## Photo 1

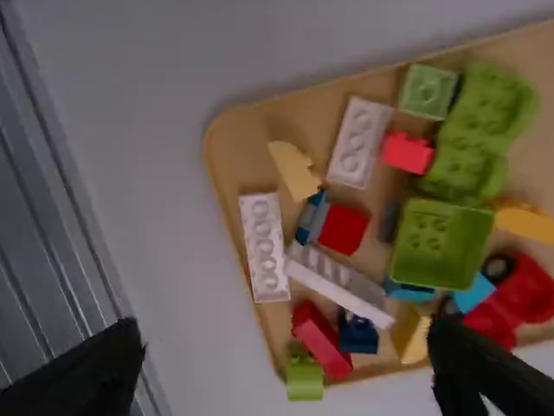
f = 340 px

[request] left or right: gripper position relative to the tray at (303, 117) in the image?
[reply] Left
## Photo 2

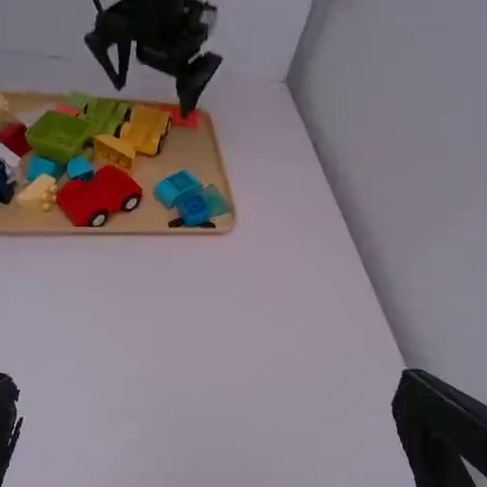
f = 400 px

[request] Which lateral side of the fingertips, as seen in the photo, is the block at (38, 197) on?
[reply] Left
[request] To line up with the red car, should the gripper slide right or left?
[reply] Left
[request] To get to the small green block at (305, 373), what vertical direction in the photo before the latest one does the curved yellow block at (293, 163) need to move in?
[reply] Down
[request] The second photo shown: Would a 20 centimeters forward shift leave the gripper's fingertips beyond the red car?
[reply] No
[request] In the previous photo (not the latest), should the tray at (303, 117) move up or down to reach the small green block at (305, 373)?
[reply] Down
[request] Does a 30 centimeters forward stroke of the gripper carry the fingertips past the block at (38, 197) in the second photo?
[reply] No
